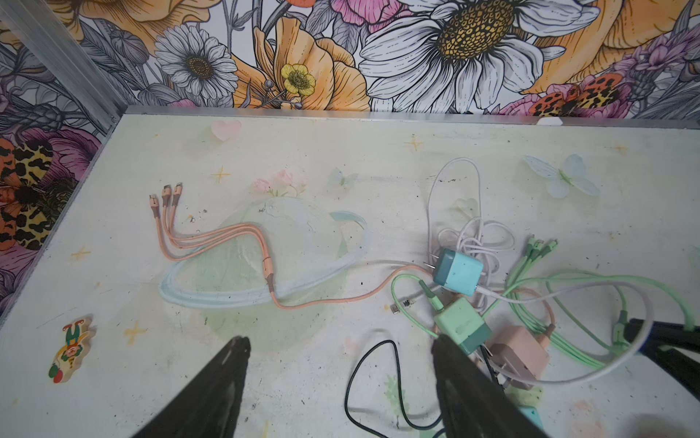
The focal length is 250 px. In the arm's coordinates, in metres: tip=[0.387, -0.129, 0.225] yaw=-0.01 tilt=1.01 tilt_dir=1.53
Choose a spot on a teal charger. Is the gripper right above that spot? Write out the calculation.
Teal charger: at (458, 269)
Spot straight below the gripper: (332, 365)
Error right in the picture: about 0.144 m
Error up in the picture: about 0.085 m
Picture right, in the arm's axes = (cos(yaw), sin(yaw)) = (cos(-0.01), sin(-0.01)) = (1.000, -0.010)
Picture up, in the arm's axes = (-sin(yaw), cos(yaw)) = (0.010, 1.000)
Move = error right * picture right + error up * picture up = 0.144 * (1.000, -0.010) + 0.085 * (0.010, 1.000) = (0.145, 0.084) m
New position = tip + move = (0.387, -0.129) + (0.145, 0.084) = (0.532, -0.045) m
Length of the move = sqrt(0.145^2 + 0.084^2) = 0.168 m
Lined up (within 0.02 m)? 0.168 >= 0.02, so no
